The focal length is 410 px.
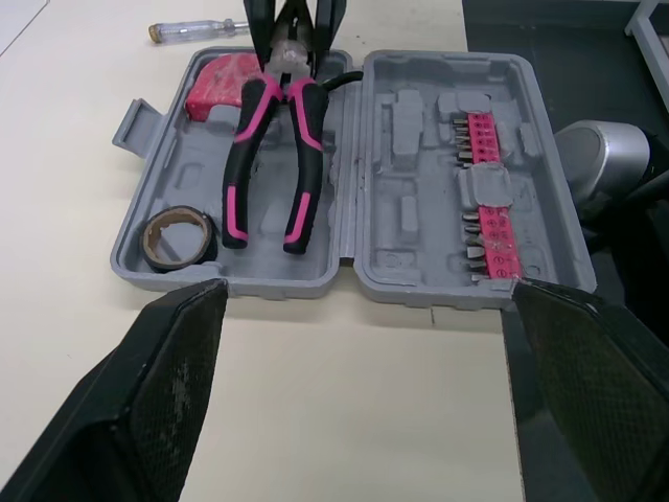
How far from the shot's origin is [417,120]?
0.263 meters

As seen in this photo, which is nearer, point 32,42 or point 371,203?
point 371,203

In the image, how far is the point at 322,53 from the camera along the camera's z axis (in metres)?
0.244

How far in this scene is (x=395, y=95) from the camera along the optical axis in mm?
284

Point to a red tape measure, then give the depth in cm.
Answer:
(214, 89), 28.2 cm

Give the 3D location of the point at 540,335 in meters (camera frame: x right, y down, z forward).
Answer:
(0.045, 0.019, 0.089)

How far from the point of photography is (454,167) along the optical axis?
0.833 ft

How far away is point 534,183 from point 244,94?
0.588ft

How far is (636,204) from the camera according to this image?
357 mm

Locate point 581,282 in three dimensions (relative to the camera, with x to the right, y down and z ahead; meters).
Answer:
(0.122, 0.016, 0.202)

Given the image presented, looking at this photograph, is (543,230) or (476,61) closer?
(543,230)

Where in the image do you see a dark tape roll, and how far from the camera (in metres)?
[179, 238], 0.227 metres

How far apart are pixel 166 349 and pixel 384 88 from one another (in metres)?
0.269

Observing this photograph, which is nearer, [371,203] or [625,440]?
[625,440]

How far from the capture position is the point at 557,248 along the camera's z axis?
0.723ft

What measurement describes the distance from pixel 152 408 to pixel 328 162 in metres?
0.216

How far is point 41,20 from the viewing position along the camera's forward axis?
37.7cm

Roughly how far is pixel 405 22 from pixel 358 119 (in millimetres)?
155

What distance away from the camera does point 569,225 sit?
0.719ft

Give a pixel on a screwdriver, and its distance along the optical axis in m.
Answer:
[199, 29], 0.351 m
